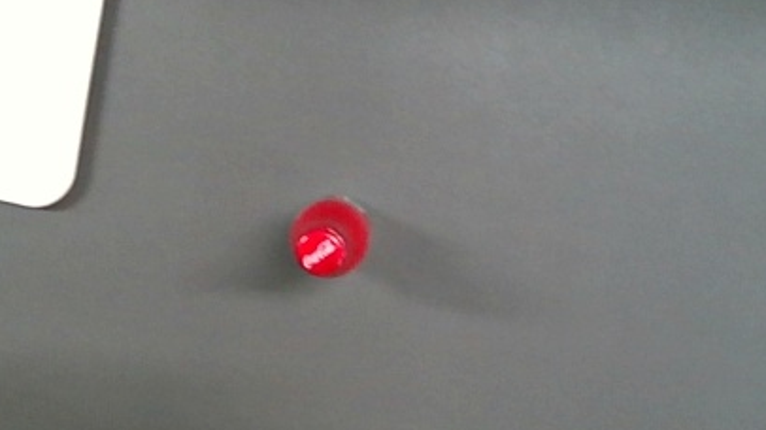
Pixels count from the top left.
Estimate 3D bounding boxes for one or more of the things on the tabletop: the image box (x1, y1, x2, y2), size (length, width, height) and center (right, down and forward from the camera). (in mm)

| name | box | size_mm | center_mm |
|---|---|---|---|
| red bottle | [291, 196, 370, 277] | [48, 46, 132] | [-36, 12, 520] |

